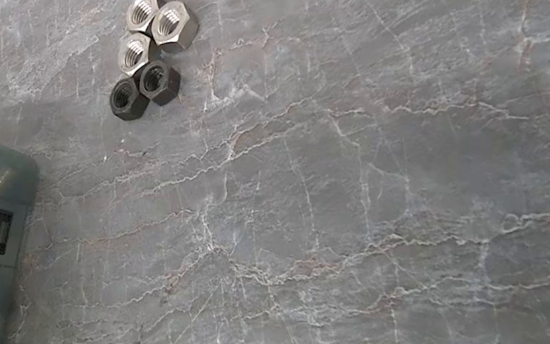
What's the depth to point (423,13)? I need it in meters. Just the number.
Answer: 0.215
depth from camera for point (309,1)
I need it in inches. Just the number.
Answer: 9.4
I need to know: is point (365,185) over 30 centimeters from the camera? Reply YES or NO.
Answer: NO.
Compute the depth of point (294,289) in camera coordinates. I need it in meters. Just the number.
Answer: 0.204
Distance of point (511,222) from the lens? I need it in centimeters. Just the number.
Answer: 18.2
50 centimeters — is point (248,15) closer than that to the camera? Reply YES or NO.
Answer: YES.
